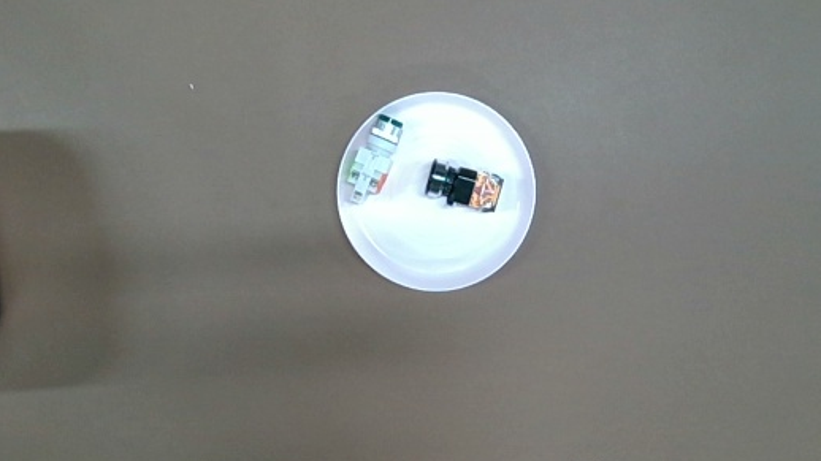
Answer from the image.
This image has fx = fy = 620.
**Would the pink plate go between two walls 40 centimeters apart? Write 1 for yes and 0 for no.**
1

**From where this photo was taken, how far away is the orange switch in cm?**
Approximately 56.0 centimeters

